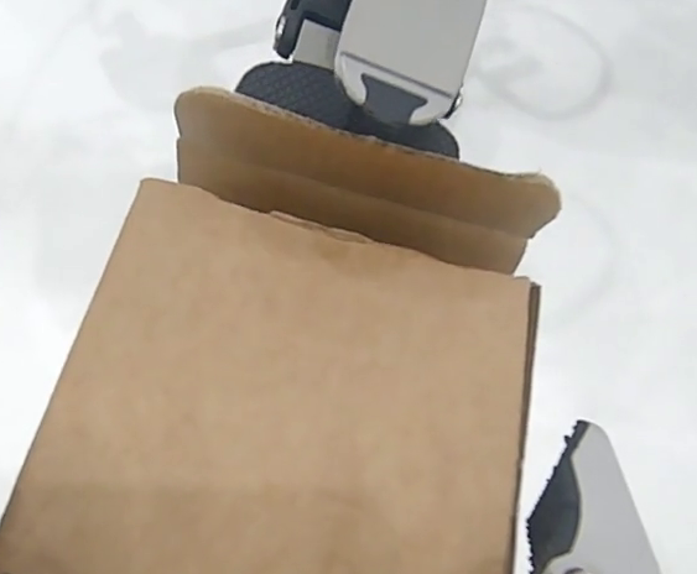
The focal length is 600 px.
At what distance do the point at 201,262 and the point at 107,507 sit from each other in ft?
0.173

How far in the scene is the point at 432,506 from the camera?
0.102 m

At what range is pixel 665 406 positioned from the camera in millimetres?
217

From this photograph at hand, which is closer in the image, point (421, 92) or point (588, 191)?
point (421, 92)

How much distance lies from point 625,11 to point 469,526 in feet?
1.047

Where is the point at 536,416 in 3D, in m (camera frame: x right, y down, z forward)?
(0.063, 0.044, 0.204)

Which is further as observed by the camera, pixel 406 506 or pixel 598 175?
pixel 598 175

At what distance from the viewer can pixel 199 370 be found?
4.24 inches

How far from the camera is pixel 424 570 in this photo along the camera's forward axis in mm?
94

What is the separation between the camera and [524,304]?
129 millimetres

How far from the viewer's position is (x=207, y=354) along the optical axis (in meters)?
0.110

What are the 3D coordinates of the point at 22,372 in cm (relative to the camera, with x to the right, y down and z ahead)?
(-10.3, 2.6, 17.5)

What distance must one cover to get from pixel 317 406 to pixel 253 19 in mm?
227

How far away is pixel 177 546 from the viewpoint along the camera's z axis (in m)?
0.088

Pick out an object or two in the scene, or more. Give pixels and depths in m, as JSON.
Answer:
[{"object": "carton", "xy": [277, 428], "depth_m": 0.104}]

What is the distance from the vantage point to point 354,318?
4.75 inches

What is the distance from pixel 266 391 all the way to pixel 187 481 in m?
0.022
